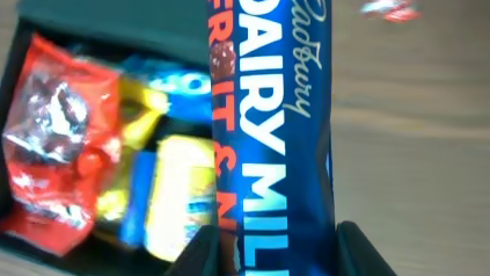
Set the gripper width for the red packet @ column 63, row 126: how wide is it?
About 8.5 centimetres
